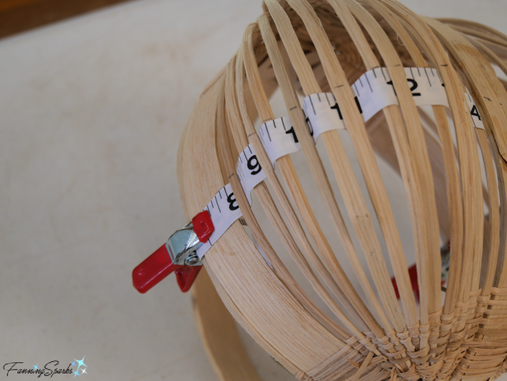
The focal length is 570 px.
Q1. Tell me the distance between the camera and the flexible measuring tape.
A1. 9.2 inches

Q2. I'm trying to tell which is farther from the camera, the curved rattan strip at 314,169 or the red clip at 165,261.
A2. The red clip

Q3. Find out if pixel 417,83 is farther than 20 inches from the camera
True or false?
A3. False

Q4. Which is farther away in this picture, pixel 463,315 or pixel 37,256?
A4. Pixel 37,256

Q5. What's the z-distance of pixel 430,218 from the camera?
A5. 9.2 inches

